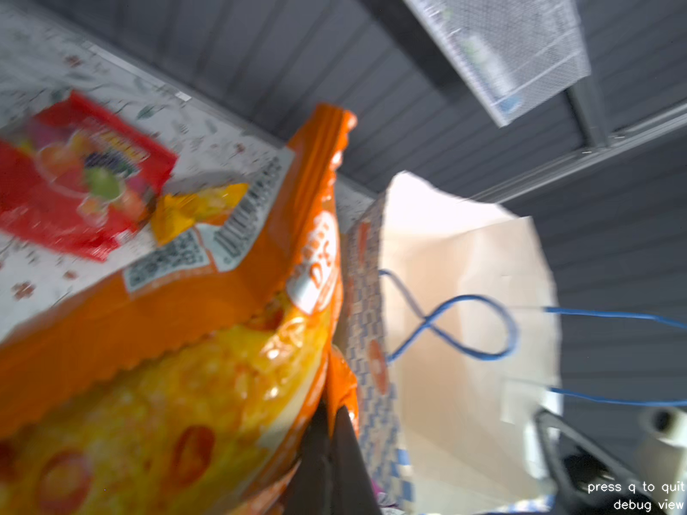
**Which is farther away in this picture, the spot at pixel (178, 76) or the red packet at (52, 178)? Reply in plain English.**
The farther one is the spot at pixel (178, 76).

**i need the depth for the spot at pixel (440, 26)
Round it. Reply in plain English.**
Approximately 33cm.

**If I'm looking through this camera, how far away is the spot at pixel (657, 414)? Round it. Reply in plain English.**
29cm.

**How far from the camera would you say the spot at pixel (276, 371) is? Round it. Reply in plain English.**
Roughly 7cm from the viewpoint.

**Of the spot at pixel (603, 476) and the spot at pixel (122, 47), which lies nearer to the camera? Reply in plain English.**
The spot at pixel (603, 476), it seems.

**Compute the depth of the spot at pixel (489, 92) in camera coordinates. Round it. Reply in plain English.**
The camera is 42cm from the spot at pixel (489, 92).

